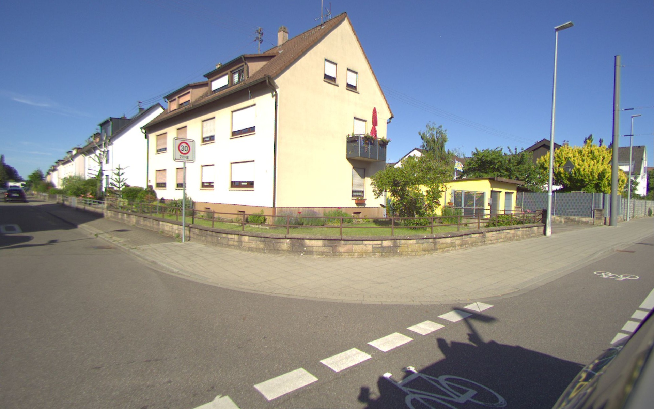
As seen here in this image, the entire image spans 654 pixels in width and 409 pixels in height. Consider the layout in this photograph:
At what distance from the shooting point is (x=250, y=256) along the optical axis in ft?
26.7

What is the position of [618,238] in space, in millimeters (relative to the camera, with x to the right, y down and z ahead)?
(12313, 1527, 14100)

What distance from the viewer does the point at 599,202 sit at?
2281 centimetres

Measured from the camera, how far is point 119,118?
127 feet

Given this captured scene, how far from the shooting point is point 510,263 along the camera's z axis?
26.4 feet

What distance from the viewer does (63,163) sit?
233ft

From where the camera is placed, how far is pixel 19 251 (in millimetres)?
8666

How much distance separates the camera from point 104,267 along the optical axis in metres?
7.28

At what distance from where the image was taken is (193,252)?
338 inches

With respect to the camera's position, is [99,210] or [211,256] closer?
[211,256]

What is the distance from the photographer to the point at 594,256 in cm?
961

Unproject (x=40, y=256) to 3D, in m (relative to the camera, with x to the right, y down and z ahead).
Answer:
(-6.78, 1.29, 8.11)

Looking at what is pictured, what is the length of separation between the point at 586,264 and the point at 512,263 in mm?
2143

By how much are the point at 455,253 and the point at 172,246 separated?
7725mm

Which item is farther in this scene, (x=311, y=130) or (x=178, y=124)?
(x=178, y=124)

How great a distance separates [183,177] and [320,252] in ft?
60.4

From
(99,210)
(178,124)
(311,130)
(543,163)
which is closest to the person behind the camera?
(311,130)

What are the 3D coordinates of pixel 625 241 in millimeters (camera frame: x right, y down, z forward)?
(11697, 1502, 13070)

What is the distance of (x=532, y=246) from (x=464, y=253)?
3523 millimetres

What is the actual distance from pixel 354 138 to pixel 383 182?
221 inches

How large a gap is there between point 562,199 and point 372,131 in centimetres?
1583

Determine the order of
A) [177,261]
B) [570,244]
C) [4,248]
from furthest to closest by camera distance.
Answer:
[570,244]
[4,248]
[177,261]

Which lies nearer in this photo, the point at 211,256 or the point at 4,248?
the point at 211,256
